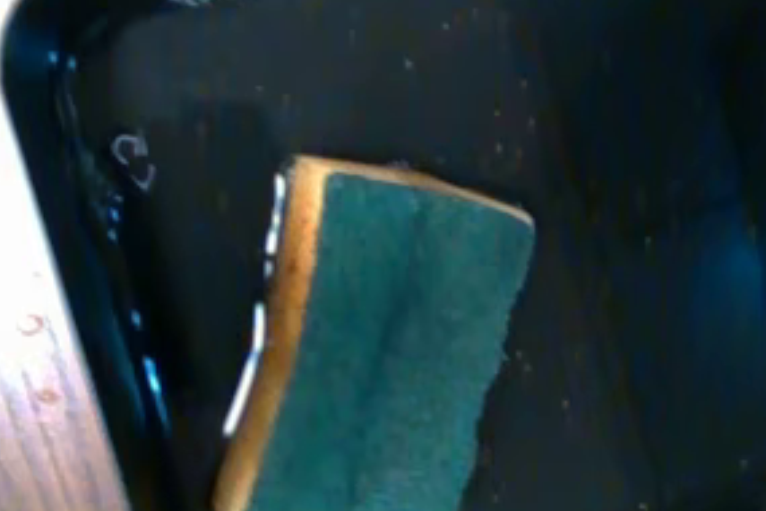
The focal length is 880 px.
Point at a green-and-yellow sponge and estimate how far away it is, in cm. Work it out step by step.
Location: (377, 383)
Edge pixels: (259, 359), (482, 411)
Size in the image = √((482 − 259)² + (411 − 359)²) = 229 px
True size ≈ 5.2 cm
Depth = focal length × true size ÷ size in the image = 880 × 5.2 ÷ 229 = 20.0 cm
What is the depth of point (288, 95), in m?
0.214
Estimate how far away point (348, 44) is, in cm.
21.5
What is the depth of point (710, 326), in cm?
23.6
